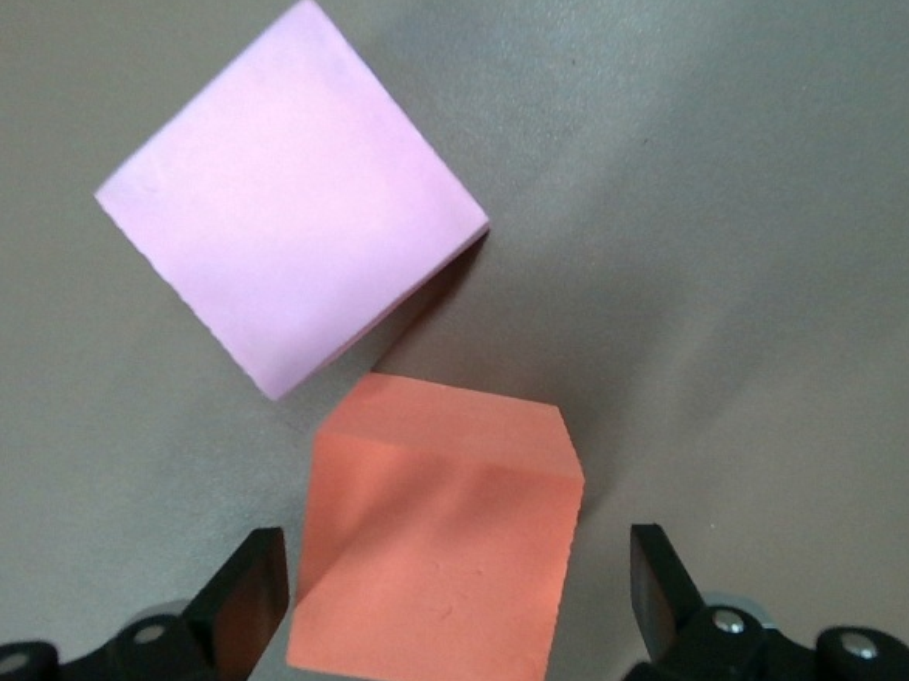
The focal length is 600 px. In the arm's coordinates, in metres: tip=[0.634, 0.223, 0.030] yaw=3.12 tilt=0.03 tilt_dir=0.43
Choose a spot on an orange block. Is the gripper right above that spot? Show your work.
Orange block: pixel (435, 539)
Spot straight below the gripper: (459, 536)
Error right in the picture ~ -0.002 m
Error up in the picture ~ 0.014 m
Picture right, in the arm's axes = (cos(yaw), sin(yaw)) = (cos(3.12), sin(3.12)) = (-1.000, 0.022)
Picture up, in the arm's axes = (-sin(yaw), cos(yaw)) = (-0.022, -1.000)
Move = error right * picture right + error up * picture up = -0.002 * (-1.000, 0.022) + 0.014 * (-0.022, -1.000) = (0.002, -0.014) m
Goal = tip + move = (0.634, 0.223) + (0.002, -0.014) = (0.636, 0.209) m
Distance to move = sqrt(0.002**2 + (-0.014)**2) = 0.014 m
Lined up (within 0.02 m)? 0.014 < 0.02, so yes
